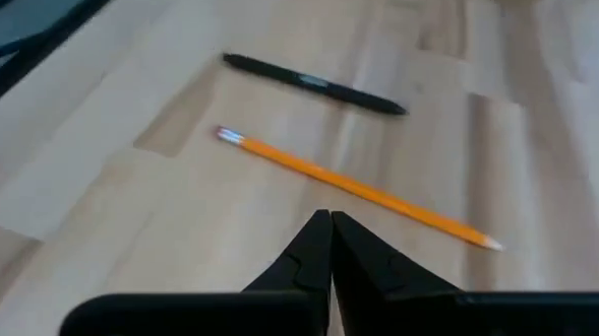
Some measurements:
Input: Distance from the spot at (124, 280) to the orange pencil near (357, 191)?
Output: That's roughly 5.4 inches.
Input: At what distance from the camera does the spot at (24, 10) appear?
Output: 10.7 inches from the camera.
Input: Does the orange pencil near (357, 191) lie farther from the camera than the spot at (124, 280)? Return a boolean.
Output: true
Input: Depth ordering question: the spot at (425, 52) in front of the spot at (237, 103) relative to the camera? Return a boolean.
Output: false
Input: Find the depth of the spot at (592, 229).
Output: It's 7.9 inches away.
